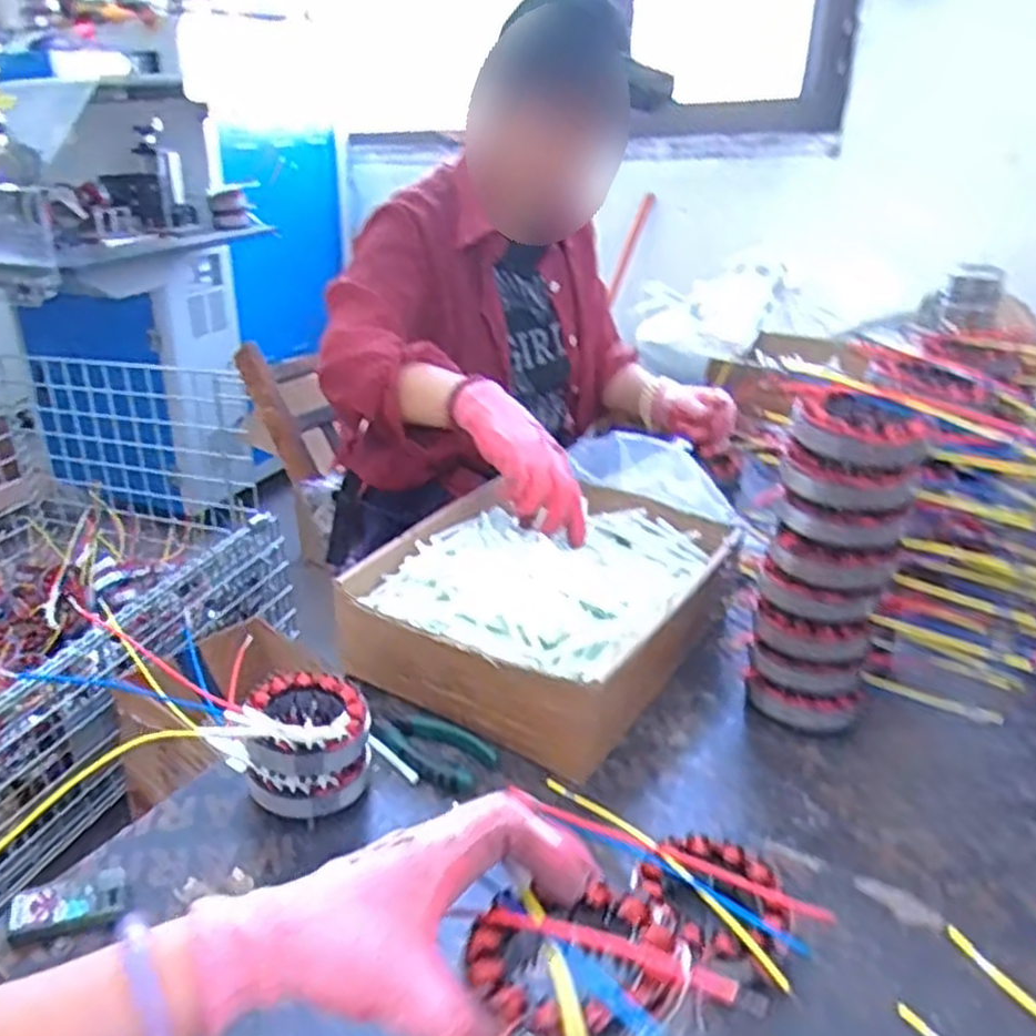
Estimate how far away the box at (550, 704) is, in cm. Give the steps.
Edges: (334, 579), (634, 725)
True size: about 29.7 cm
Size in the image = sqrt((634 - 334)^2 + (725 - 579)^2) = 334 px
Focal length: about 860 px
Distance from the camera = focal length * true size / size in the image = 860 * 29.7 / 334 = 76.5 cm
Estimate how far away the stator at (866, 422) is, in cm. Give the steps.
Edges: (790, 414), (927, 448)
True size: about 9.7 cm
Size in the image = sqrt((927 - 790)^2 + (448 - 414)^2) = 141 px
Distance from the camera = focal length * true size / size in the image = 860 * 9.7 / 141 = 59.2 cm
